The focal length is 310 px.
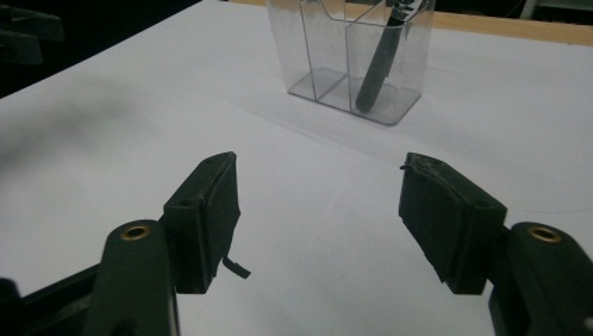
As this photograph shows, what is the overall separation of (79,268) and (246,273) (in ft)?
0.423

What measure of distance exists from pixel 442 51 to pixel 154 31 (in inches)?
18.69

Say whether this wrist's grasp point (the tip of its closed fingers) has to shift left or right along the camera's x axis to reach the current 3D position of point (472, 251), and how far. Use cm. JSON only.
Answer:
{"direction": "right", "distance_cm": 3.4}

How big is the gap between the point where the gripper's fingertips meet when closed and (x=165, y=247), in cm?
6.1

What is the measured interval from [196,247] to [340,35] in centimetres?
20.6

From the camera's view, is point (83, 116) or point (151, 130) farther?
point (83, 116)

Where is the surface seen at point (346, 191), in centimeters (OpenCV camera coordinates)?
(3.7, 1.7, 22.4)

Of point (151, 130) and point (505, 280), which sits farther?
point (151, 130)

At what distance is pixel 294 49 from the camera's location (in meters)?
0.274

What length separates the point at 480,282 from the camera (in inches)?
2.98

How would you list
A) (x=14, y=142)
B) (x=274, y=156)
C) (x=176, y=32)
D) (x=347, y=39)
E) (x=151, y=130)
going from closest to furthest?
1. (x=347, y=39)
2. (x=274, y=156)
3. (x=151, y=130)
4. (x=14, y=142)
5. (x=176, y=32)

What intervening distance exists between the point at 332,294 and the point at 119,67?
0.459 meters

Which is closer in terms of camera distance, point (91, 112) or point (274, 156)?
point (274, 156)

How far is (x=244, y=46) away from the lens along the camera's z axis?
0.428 m

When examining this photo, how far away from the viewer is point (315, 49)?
0.842 feet

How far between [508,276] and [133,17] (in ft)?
3.081

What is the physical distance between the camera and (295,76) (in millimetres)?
299

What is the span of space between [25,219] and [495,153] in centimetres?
39.0

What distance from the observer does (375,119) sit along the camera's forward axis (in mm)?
266

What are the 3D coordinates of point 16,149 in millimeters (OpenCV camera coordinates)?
(-320, -21, 346)

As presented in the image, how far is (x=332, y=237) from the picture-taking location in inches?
7.88

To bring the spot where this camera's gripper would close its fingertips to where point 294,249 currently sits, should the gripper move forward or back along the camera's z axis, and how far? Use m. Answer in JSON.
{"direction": "forward", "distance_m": 0.086}

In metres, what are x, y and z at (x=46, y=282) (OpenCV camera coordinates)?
(-0.177, 0.081, 0.215)

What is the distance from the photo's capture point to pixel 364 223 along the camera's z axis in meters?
0.203

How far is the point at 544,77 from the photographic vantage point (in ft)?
0.888

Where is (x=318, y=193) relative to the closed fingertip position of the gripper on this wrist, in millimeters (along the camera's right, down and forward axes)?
(8, 13, 115)

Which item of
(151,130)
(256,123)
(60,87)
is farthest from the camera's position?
(60,87)
